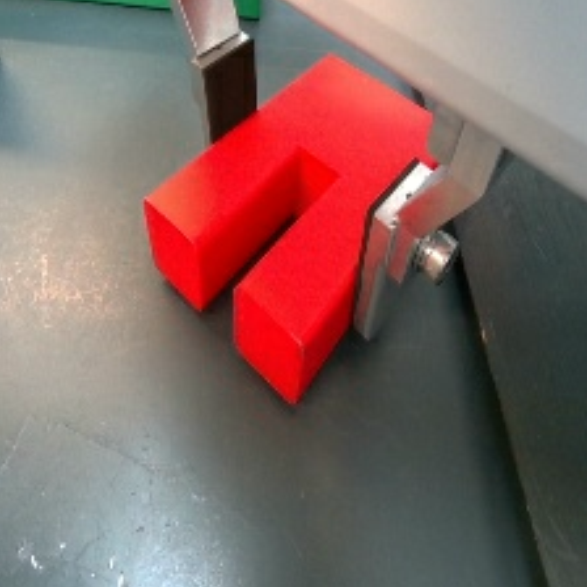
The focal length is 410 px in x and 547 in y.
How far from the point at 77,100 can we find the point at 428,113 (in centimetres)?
15.7

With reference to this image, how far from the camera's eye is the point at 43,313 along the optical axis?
5.25 inches

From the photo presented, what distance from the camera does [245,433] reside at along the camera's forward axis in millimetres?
121

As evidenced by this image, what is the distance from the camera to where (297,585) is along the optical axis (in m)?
0.104

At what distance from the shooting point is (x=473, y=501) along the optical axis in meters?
0.118

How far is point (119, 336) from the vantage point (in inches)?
5.21

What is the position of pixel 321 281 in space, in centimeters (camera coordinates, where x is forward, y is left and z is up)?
(12.2, -0.8, 0.3)

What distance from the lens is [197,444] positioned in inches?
4.66

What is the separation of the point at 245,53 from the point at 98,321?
8.8 centimetres

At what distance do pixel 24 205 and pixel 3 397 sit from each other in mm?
63

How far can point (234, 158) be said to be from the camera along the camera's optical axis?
148mm

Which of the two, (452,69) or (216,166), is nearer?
(452,69)

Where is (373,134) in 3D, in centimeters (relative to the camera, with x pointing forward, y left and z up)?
(16.3, -3.1, 4.7)

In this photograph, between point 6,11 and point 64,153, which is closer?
point 64,153

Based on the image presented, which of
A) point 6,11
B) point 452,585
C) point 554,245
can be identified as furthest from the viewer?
point 6,11

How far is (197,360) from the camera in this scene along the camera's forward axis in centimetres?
13.1

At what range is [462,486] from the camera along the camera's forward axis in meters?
0.120

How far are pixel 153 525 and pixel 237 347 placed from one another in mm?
47

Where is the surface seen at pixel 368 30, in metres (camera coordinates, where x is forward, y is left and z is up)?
(0.074, -0.013, 0.035)

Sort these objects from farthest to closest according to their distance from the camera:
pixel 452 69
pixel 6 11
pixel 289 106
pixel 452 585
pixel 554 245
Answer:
pixel 6 11 > pixel 289 106 > pixel 554 245 > pixel 452 585 > pixel 452 69

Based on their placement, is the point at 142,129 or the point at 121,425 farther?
the point at 142,129

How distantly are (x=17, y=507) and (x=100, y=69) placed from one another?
0.158m

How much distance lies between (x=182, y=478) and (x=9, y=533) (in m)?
0.045
